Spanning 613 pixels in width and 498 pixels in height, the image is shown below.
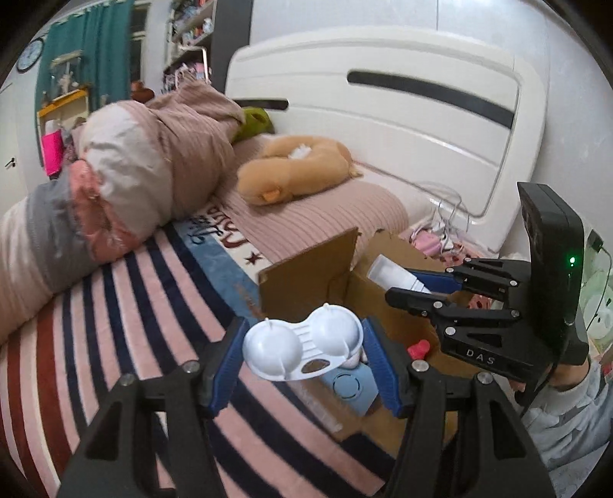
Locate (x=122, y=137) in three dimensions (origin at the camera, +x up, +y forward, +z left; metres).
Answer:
(0.253, 0.327, 0.380)

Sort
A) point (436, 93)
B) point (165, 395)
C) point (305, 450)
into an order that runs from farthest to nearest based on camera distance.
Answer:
1. point (436, 93)
2. point (305, 450)
3. point (165, 395)

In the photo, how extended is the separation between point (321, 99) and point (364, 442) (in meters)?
0.942

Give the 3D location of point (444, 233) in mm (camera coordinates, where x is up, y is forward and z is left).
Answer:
(66, 530, -357)

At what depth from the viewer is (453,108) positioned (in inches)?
16.95

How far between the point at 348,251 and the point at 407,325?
116mm

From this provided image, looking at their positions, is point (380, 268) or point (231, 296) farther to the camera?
point (231, 296)

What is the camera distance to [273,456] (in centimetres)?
20.7

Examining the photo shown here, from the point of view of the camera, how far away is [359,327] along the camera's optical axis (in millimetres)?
116

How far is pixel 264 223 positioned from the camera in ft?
1.635

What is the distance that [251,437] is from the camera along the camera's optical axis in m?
0.224

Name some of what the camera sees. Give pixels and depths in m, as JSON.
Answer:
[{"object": "rolled duvet", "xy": [126, 172], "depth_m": 0.354}, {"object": "bottle", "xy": [394, 276], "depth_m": 0.193}, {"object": "white double-dome plastic mould", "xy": [299, 344], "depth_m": 0.105}, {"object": "white headboard", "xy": [402, 115], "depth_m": 0.542}, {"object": "tan plush pillow", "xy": [295, 172], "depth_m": 0.485}, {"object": "open cardboard box", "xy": [306, 276], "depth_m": 0.248}]

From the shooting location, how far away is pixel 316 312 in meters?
0.119

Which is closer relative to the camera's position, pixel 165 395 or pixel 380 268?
pixel 165 395

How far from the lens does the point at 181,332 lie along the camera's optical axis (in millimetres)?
333

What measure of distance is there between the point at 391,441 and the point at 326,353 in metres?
0.122

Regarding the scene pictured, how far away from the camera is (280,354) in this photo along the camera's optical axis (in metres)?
0.099

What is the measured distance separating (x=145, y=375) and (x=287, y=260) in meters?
0.288
